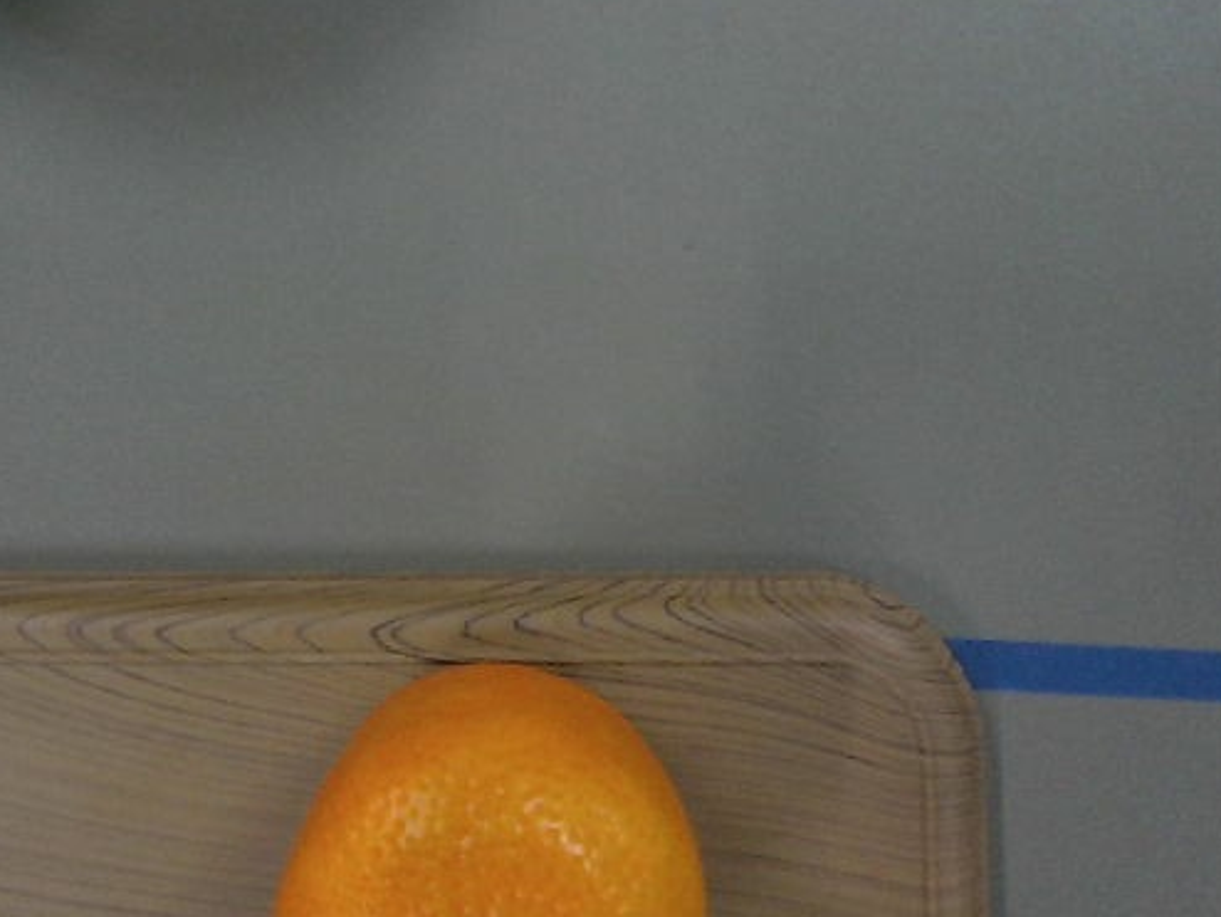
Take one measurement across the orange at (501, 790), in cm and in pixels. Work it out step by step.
Real size ≈ 5.9 cm
Opposite edges: (320, 790), (675, 790)
Size in pixels = 675 − 320 = 355 px
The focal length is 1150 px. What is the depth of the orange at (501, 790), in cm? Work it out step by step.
Depth = focal length × real size / size in pixels = 1150 × 5.9 / 355 = 19.1 cm
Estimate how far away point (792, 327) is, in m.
0.239
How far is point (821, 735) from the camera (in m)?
0.220
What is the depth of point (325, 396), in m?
0.239
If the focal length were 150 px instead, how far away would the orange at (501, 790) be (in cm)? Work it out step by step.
Depth = focal length × real size / size in pixels = 150 × 5.9 / 355 = 2.5 cm
